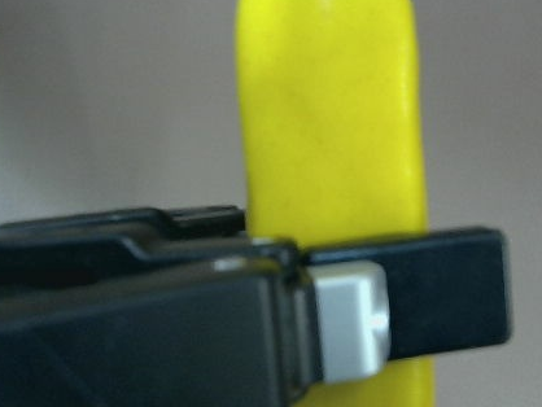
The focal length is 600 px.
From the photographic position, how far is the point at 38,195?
52.9cm

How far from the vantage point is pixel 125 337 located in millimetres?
69

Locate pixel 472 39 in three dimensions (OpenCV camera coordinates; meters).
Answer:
(0.110, -0.089, 0.321)

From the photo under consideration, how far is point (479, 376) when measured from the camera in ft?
1.209

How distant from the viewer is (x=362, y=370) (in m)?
0.084

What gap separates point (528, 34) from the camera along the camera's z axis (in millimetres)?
307

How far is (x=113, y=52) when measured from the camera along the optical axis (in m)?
0.447

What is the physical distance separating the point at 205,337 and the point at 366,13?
0.063 m

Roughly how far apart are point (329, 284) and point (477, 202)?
281mm

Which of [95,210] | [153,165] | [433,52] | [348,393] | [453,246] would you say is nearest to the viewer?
[453,246]

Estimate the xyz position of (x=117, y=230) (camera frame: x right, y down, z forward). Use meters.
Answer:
(-0.023, 0.004, 0.091)

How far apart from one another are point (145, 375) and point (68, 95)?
0.450m

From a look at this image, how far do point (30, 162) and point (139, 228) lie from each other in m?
0.470

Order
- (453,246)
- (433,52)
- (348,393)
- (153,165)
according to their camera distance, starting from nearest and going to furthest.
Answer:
(453,246), (348,393), (433,52), (153,165)

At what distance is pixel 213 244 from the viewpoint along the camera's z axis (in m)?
0.086

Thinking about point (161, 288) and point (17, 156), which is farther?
point (17, 156)

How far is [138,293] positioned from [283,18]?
0.189ft

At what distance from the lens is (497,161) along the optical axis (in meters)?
0.331

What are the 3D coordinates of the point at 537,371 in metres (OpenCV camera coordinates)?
(0.158, 0.100, 0.350)

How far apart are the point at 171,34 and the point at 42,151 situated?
0.568 feet

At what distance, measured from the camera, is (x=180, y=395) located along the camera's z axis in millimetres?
71

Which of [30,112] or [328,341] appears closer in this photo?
[328,341]
